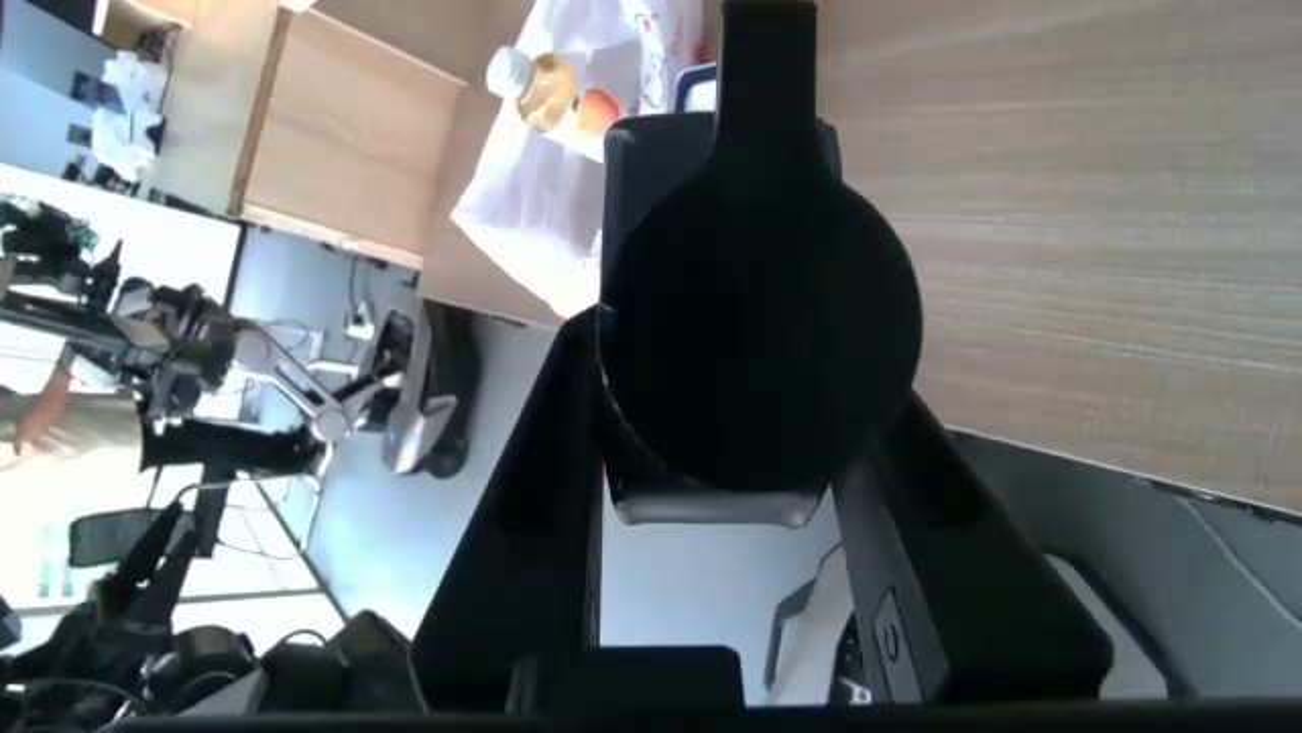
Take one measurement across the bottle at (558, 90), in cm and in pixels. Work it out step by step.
Real size ≈ 6.1 cm
Opposite edges: (534, 129), (574, 68)
Size in the image = √((574 − 534)² + (129 − 68)²) = 73 px
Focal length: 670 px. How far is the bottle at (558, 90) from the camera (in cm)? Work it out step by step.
Depth = focal length × real size / size in the image = 670 × 6.1 / 73 = 56.0 cm
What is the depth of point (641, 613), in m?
1.62
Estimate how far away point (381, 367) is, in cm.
228.7
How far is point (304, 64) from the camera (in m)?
0.88
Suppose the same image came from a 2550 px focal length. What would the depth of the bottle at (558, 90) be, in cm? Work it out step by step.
Depth = focal length × real size / size in the image = 2550 × 6.1 / 73 = 213.1 cm
